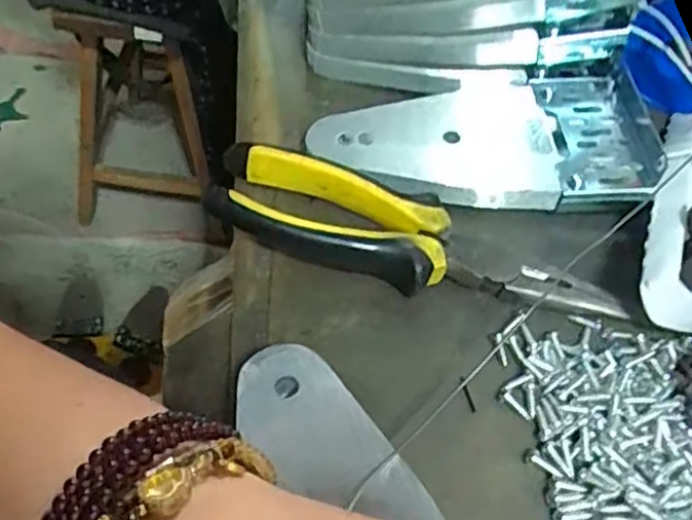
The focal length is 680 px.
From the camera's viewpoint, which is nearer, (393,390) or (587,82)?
(393,390)

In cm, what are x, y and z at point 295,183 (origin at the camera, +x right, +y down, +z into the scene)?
(-2.3, -3.4, 30.5)

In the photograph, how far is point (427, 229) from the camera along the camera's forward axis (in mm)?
289

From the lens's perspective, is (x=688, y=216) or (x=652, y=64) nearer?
(x=688, y=216)

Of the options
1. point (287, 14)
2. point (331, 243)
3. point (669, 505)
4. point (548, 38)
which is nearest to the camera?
point (669, 505)

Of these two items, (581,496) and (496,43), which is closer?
(581,496)

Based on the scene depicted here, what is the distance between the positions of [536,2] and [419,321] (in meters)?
0.170

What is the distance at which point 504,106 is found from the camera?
13.62 inches

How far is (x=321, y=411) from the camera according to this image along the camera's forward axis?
0.240 m

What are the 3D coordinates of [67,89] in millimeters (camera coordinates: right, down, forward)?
(-595, -363, 1446)

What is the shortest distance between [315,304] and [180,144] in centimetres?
122.6

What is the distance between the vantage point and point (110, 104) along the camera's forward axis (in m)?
1.242

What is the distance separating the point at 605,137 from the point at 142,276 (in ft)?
3.127

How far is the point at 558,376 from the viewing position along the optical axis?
266 mm

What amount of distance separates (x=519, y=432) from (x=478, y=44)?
0.656 ft

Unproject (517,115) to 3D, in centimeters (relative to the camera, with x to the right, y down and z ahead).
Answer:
(8.7, -7.3, 34.2)

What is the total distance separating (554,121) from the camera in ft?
1.109

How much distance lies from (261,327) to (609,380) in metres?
0.139

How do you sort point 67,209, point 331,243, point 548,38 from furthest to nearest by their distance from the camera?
1. point 67,209
2. point 548,38
3. point 331,243

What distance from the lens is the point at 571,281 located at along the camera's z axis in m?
0.284

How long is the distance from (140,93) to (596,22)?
1020 mm

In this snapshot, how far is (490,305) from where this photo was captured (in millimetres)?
288

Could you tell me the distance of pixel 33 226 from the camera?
3.878 ft
